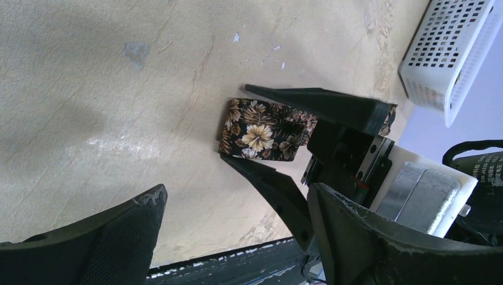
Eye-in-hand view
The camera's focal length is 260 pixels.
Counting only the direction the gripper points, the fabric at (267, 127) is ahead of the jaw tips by 8.5 cm.
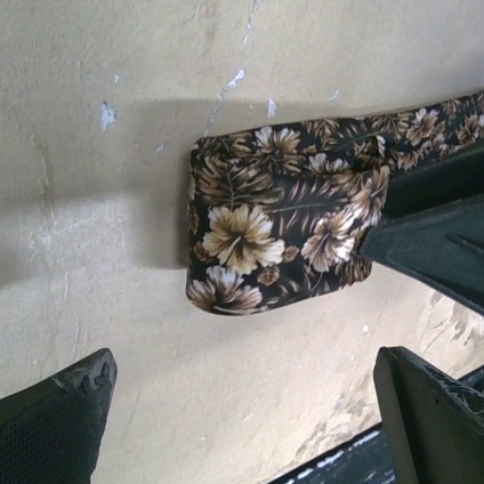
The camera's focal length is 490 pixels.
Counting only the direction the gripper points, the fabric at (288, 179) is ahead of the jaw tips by 5.6 cm.
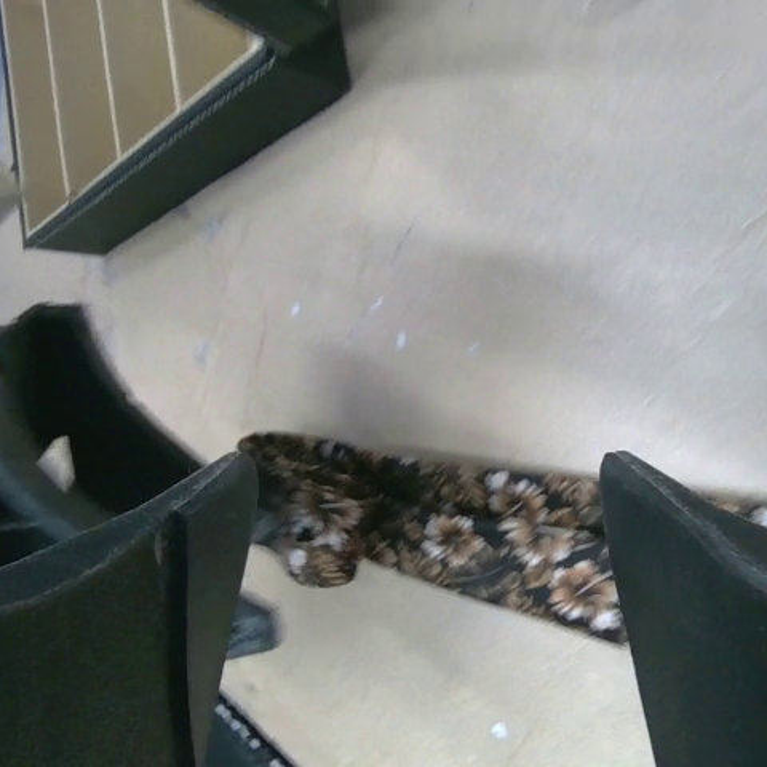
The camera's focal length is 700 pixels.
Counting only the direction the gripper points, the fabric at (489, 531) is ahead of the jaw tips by 4.3 cm.
